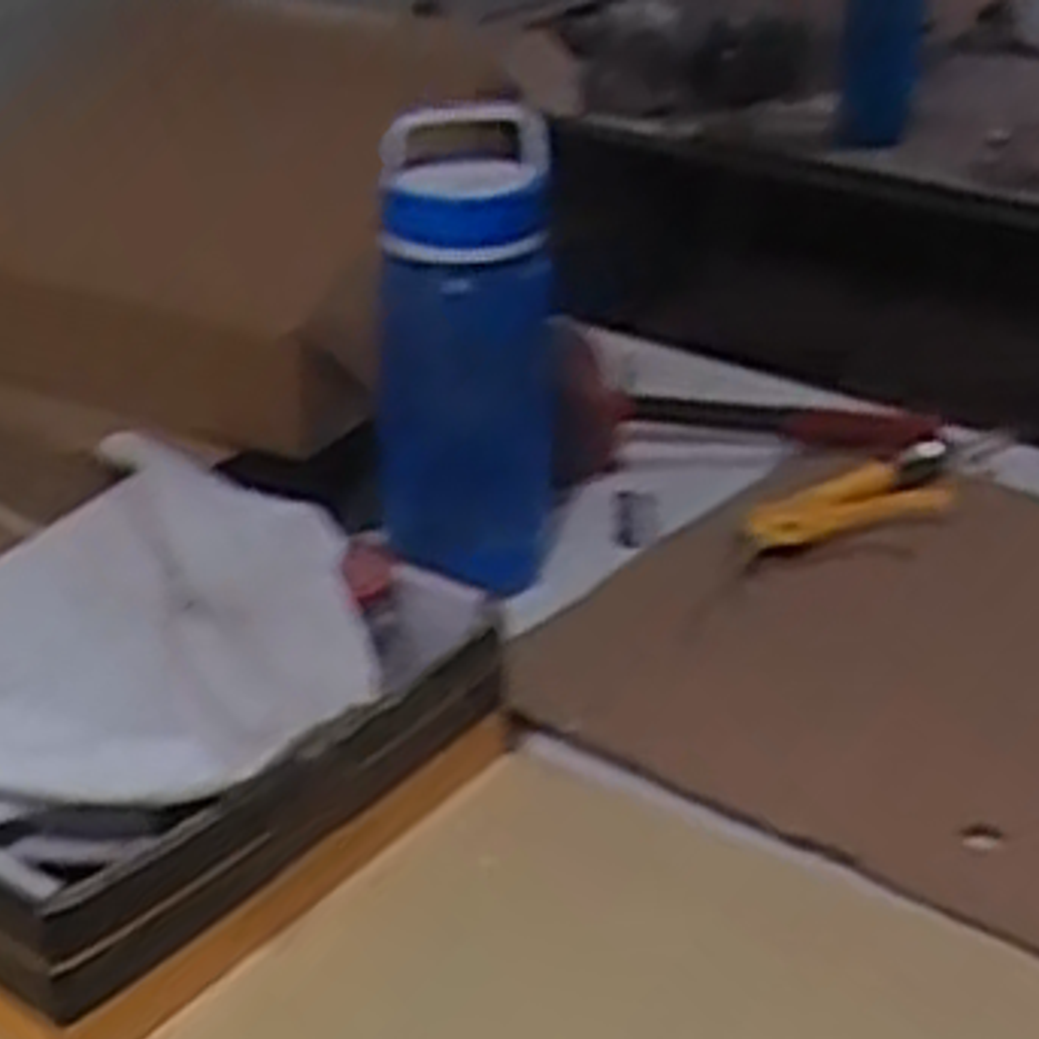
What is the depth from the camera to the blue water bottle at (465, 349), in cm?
104.7
